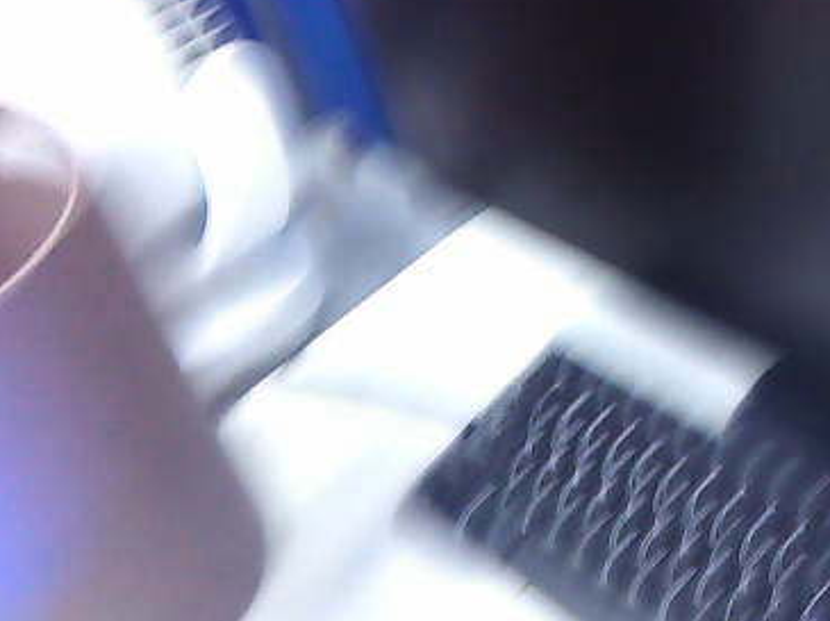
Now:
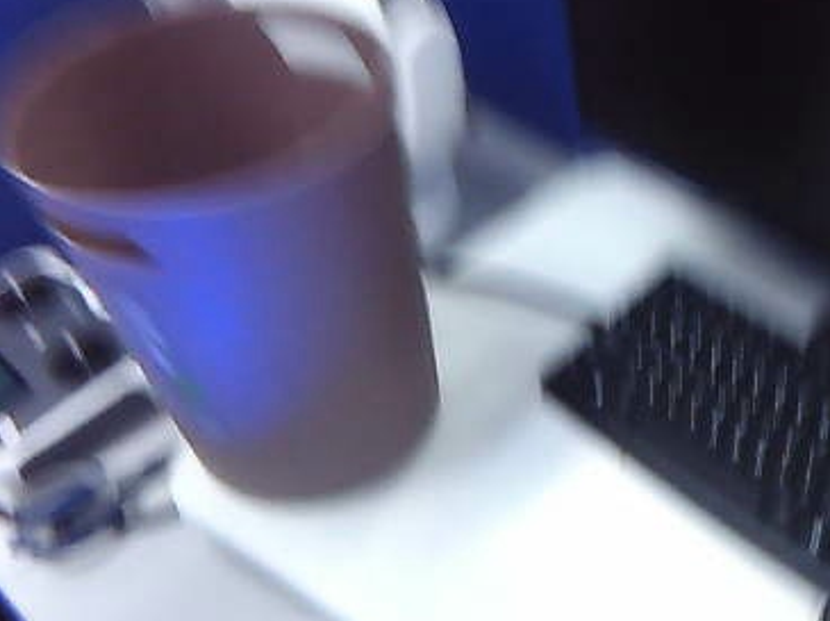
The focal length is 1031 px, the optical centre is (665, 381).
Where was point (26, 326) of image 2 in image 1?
out of view
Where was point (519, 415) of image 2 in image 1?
[378, 546]
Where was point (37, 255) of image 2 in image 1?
out of view
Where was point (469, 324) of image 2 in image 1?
[316, 431]
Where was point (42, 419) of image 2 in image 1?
out of view
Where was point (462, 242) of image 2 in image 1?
[323, 319]
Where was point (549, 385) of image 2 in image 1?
[407, 516]
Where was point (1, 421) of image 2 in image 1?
out of view
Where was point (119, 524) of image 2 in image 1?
out of view
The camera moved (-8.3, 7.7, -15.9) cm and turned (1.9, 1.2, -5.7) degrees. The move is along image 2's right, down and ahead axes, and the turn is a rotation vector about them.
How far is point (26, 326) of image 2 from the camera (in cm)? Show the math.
In image 1: out of view, so can't triangulate
Depth ≈ 79.7 cm
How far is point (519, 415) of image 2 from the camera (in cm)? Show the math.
In image 1: (378, 546)
Lens distortion: small
With the camera's turn undone = (378, 546) rotated by (-1.9, -1.2, 5.7) degrees = (336, 552)
Disparity in x = 336 − 519 = -183 px
Pixels from centre = 336 − 665 = -329 px
Depth = (focal length × move right − pixels from centre × move ahead) / disparity = (1031 × (-8.3) − (-329) × (-15.9)) / (-183) = (-8557.3 − 5231.1) / (-183) = -13788.4 / (-183) = 75.3 cm
